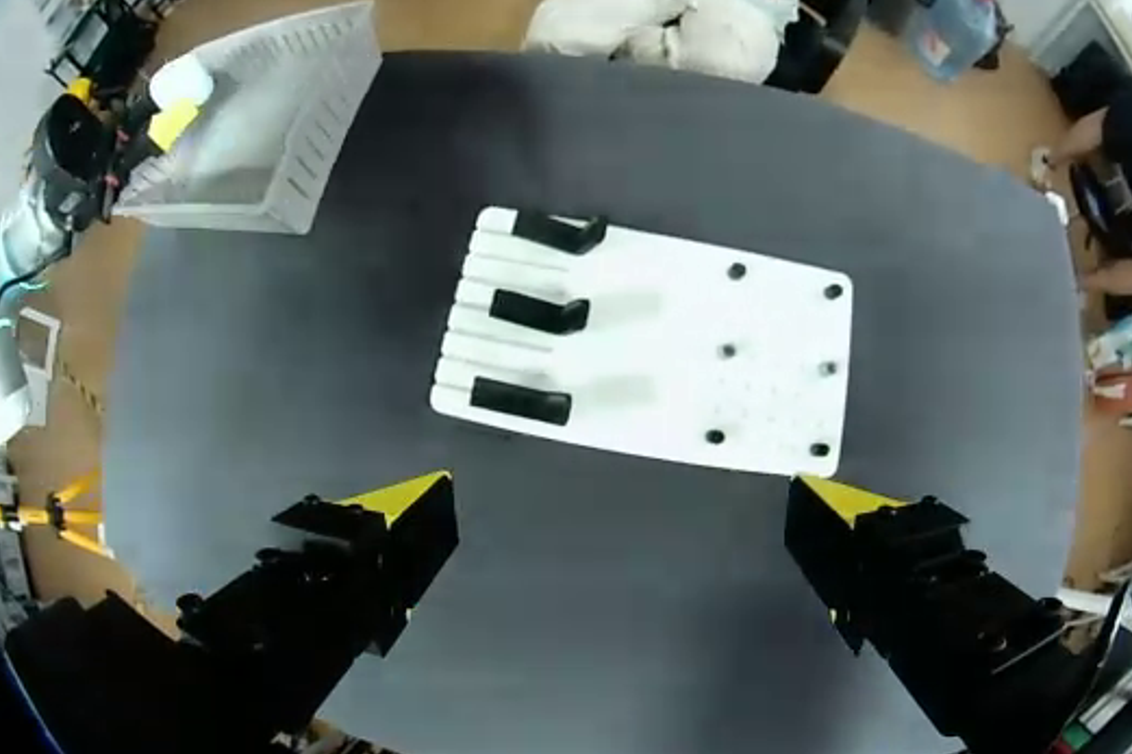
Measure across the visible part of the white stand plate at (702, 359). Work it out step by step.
Actual size ~ 15.9 cm
Edges: (629, 452), (671, 237)
Size in the image = sqrt((671 - 629)**2 + (452 - 237)**2) = 219 px
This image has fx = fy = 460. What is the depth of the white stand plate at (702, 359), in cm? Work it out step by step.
Depth = focal length * actual size / size in the image = 460 * 15.9 / 219 = 33.4 cm
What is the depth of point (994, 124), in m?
1.416
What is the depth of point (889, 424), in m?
0.322
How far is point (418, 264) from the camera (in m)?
0.333
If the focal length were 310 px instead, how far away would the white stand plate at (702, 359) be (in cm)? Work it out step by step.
Depth = focal length * actual size / size in the image = 310 * 15.9 / 219 = 22.5 cm
